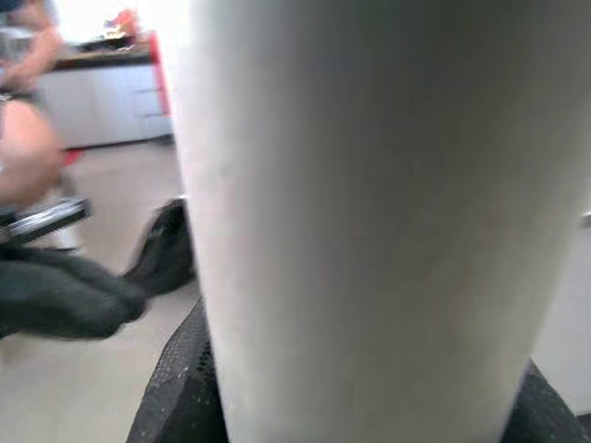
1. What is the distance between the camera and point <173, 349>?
68 millimetres.
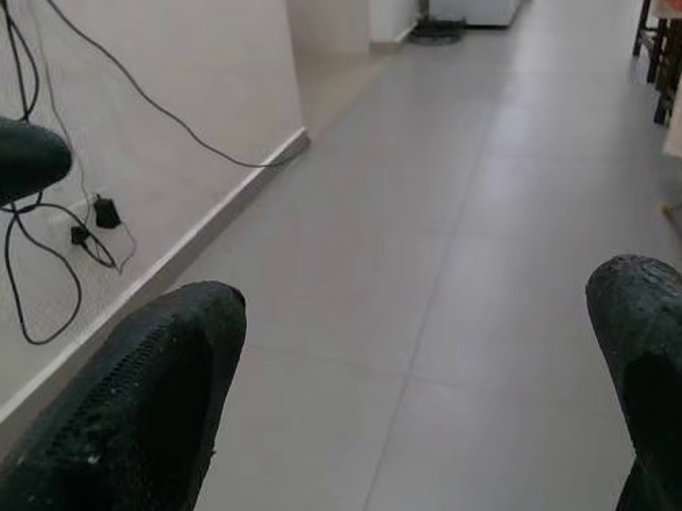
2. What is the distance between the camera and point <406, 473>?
859 millimetres.
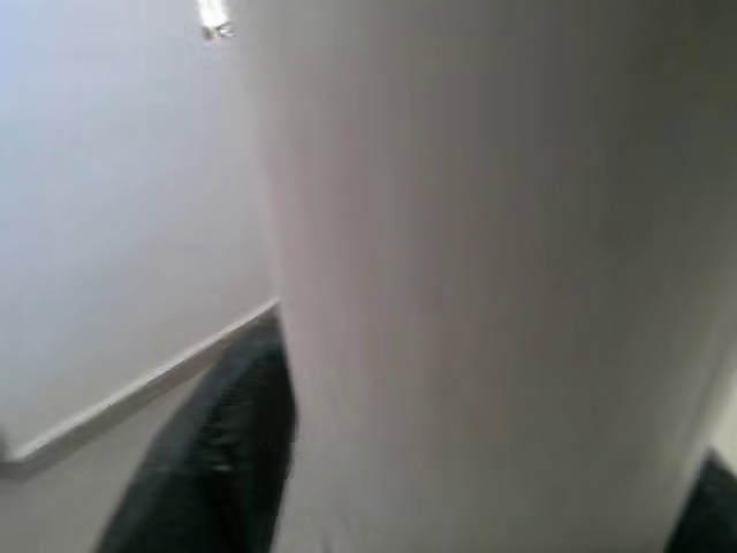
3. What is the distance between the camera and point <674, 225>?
71 millimetres.
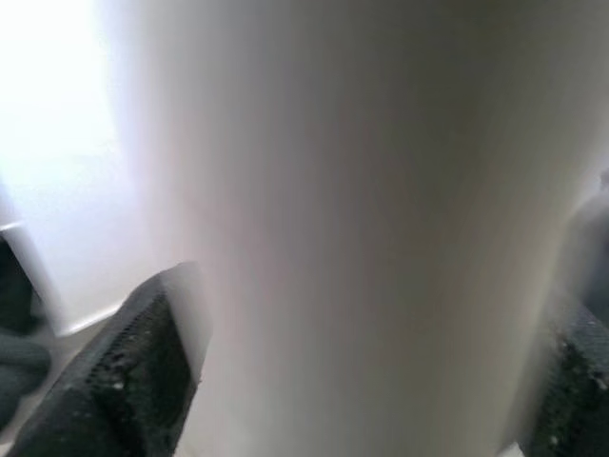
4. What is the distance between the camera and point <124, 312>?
76 millimetres.
